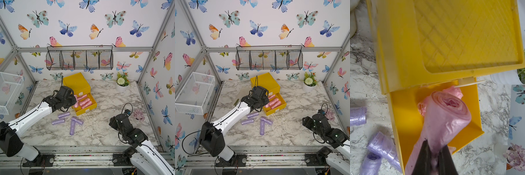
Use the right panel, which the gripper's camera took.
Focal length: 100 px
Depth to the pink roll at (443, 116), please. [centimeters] 7
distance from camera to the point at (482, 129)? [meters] 0.45
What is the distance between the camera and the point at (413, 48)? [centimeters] 6
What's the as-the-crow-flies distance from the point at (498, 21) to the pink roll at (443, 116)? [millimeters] 126
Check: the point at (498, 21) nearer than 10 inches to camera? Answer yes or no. Yes
